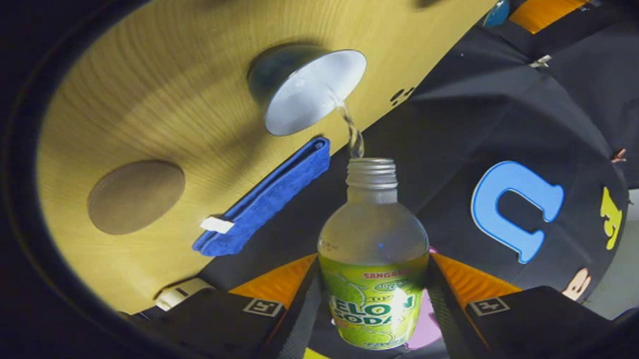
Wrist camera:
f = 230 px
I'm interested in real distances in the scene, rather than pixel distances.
Prompt: Can you measure the point at (402, 284) to the point at (391, 298)?
Response: 1.3cm

Prompt: Tell which is farther away: the point at (402, 284) or the point at (546, 139).
(A) the point at (546, 139)
(B) the point at (402, 284)
Response: A

Prompt: How far away from the viewer does the point at (282, 315) sit?
(A) 8.1cm
(B) 2.6cm
(C) 1.5cm
(D) 4.6cm
Response: A

